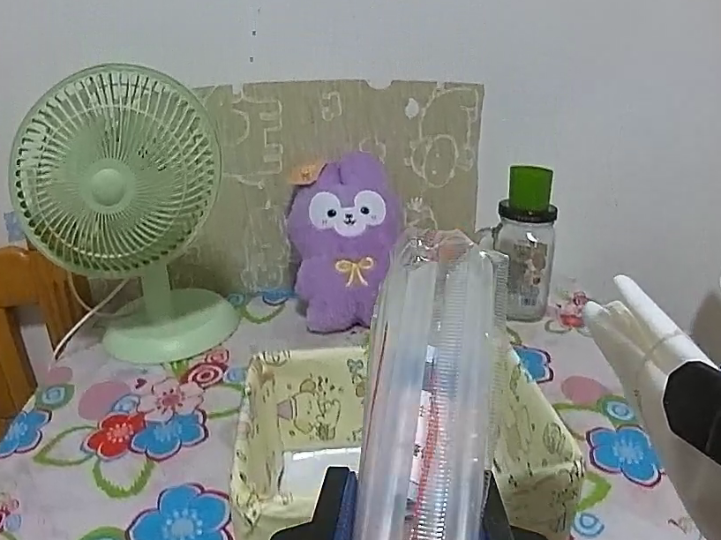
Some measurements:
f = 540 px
(1) Suppose the image is mirrored across its horizontal midline. Is the green desk fan then left or right of centre?
Solution: Left.
(2) In which direction, leftward or rightward from the camera, would a sideways sweep of the purple plush bring it into contact with the green desk fan?
Solution: Leftward.
(3) In a nearest-first ordering of the green desk fan and the purple plush by distance from the camera, would placing the purple plush first be wrong or correct?
Solution: Wrong.
